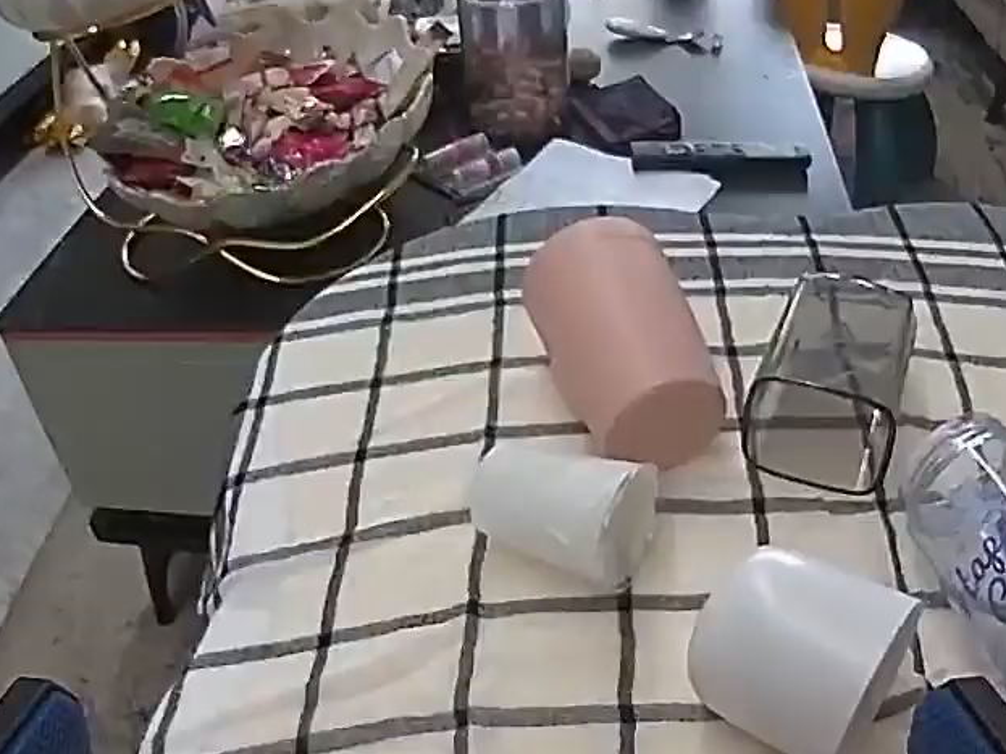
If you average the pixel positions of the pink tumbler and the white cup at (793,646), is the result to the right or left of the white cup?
Left.

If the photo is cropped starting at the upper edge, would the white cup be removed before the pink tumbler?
No.

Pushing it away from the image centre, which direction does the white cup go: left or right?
Right.

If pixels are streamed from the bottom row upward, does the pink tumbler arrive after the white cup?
Yes.

